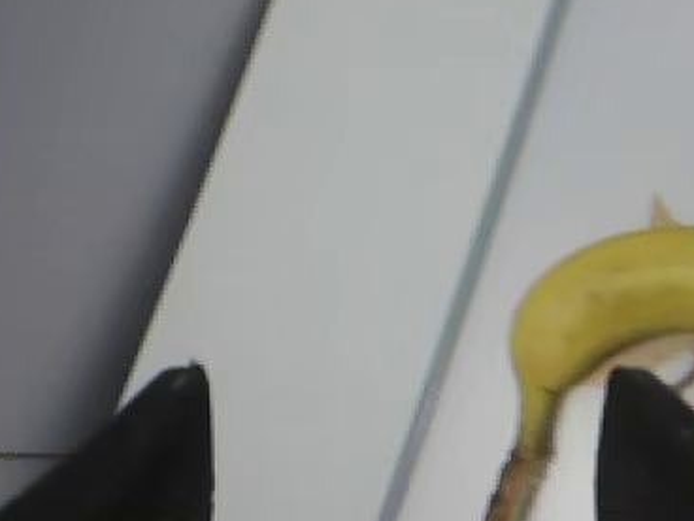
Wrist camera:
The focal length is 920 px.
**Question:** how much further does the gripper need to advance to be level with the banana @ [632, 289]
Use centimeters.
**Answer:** About 18.5 cm, forward only.

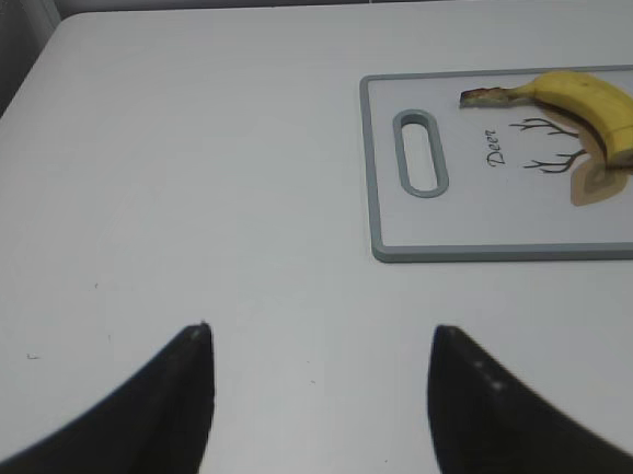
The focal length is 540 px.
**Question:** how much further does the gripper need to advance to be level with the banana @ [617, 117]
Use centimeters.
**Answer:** About 34.5 cm, forward only.

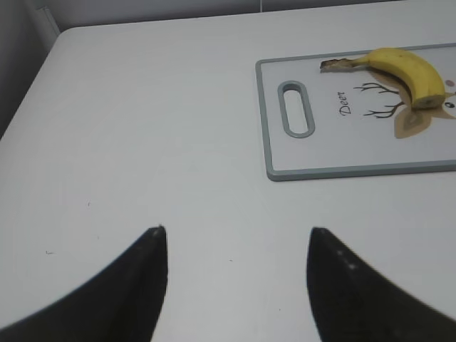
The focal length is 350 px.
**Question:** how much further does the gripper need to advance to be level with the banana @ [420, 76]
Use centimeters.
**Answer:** About 35.5 cm, forward only.

